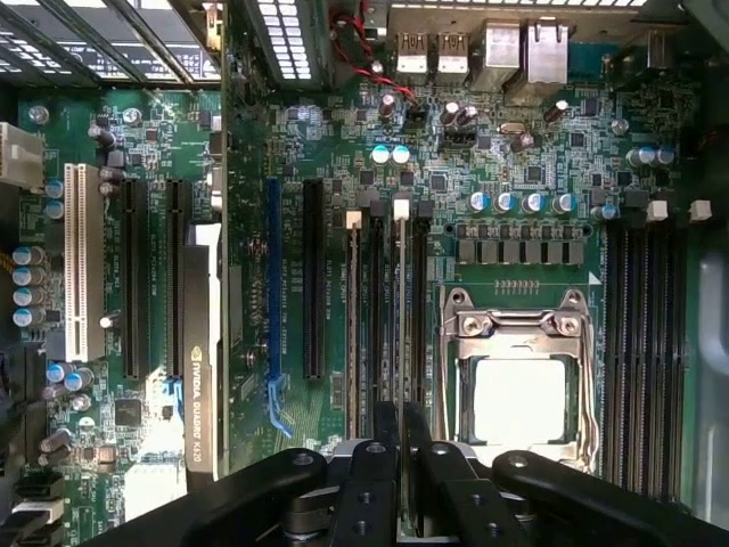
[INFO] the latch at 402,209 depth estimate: 0.191 m
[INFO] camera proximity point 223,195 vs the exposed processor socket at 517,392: point 223,195
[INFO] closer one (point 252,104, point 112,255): point 252,104
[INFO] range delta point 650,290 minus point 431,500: 0.118 m
